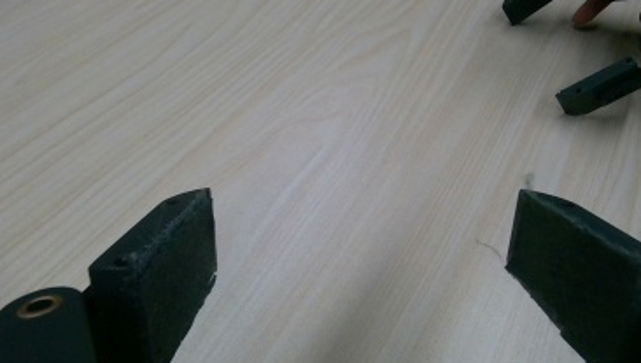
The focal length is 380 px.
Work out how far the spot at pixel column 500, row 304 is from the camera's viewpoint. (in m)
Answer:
0.172
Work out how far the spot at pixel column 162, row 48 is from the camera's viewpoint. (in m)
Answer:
0.269
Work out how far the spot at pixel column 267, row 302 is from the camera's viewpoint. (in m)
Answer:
0.172
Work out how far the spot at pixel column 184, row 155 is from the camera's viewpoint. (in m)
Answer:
0.217
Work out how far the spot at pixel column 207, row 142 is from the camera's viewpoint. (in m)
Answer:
0.222
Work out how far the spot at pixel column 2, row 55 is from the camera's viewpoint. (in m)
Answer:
0.264
